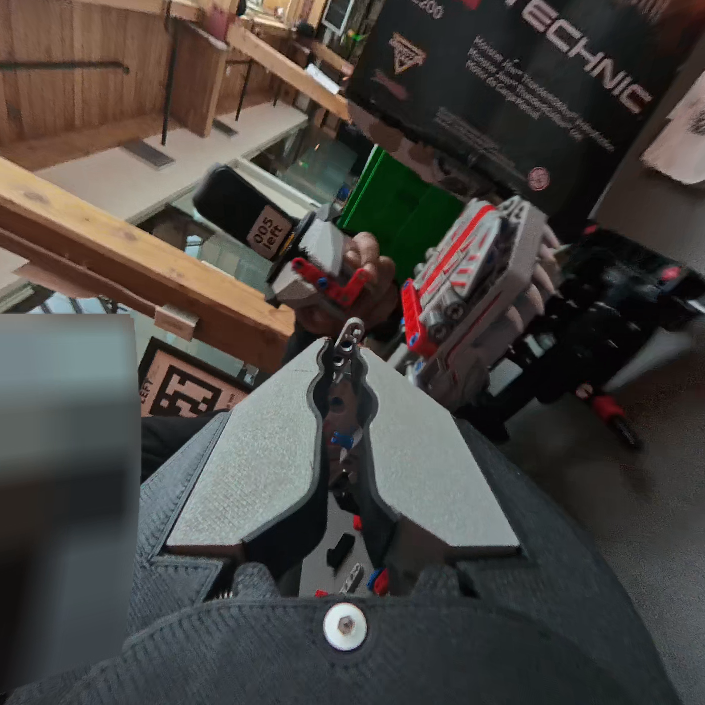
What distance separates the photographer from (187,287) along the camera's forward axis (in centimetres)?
105.9

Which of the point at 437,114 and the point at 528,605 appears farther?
the point at 437,114

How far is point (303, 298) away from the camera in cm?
22.3

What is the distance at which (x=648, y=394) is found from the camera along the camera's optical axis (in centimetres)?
12.4

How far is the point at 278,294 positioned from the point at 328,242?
52 mm

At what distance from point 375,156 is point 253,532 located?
539mm

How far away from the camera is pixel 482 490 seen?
0.240ft

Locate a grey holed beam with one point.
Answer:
(346, 340)

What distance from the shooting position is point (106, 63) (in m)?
3.761

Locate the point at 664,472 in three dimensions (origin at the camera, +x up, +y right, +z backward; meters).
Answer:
(-0.037, 0.094, -0.108)

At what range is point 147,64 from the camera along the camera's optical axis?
4.309 meters

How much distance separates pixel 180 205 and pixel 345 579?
483.6 centimetres

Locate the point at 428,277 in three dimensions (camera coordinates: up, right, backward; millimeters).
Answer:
(29, 29, -144)

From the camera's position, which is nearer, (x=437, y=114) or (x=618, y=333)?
(x=618, y=333)

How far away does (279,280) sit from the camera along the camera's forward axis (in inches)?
11.03

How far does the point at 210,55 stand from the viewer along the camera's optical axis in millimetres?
4719

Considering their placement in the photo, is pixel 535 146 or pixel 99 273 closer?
pixel 535 146

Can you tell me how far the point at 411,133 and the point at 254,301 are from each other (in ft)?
3.461
